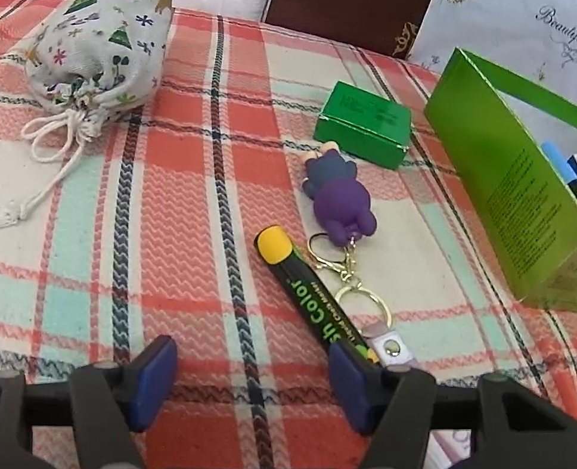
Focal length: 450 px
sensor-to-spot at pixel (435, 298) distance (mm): 213
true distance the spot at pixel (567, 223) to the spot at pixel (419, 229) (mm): 87
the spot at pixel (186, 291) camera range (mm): 177
